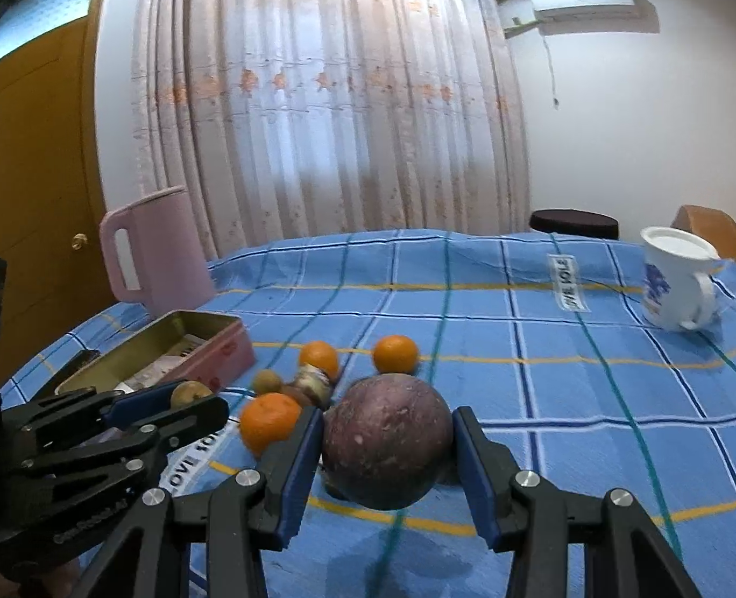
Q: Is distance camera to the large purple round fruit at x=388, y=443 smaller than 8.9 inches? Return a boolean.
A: true
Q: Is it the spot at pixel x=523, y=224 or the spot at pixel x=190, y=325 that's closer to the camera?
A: the spot at pixel x=190, y=325
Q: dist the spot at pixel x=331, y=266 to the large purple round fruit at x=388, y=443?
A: 16.8 inches
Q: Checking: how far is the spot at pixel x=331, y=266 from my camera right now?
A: 19.8 inches
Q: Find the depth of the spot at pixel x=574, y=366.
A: 9.1 inches
